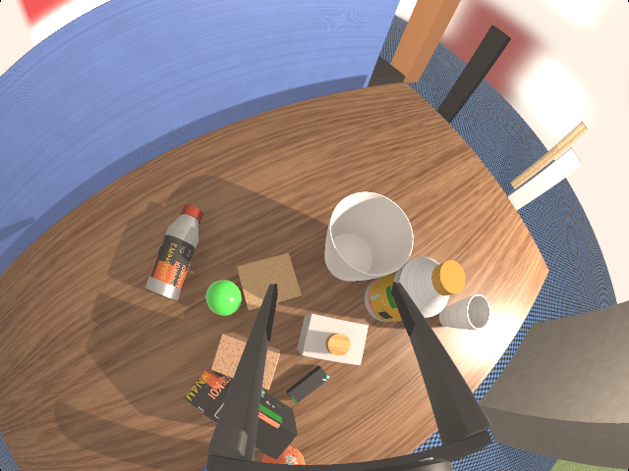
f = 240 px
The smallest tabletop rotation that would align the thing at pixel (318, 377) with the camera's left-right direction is 40°.
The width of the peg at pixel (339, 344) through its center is 0.02 metres.
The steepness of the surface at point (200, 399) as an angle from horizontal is 0°.
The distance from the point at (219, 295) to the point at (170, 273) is 0.07 metres.
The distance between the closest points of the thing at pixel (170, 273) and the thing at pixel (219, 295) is 0.04 metres.
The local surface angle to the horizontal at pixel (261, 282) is 0°.
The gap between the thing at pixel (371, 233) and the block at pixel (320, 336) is 0.05 metres.
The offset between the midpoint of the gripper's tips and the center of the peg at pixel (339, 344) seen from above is 0.05 metres.
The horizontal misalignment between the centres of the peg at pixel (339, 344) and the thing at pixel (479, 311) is 0.19 metres.
